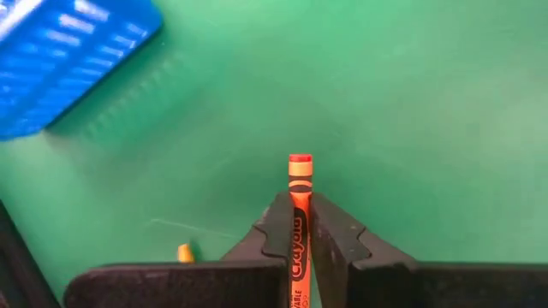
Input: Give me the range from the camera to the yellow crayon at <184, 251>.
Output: 12.9 cm
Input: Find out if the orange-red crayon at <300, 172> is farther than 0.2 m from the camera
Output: no
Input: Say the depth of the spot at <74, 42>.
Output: 9.7 cm
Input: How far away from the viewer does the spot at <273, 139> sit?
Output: 12.0 cm
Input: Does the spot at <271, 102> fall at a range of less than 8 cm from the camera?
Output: no
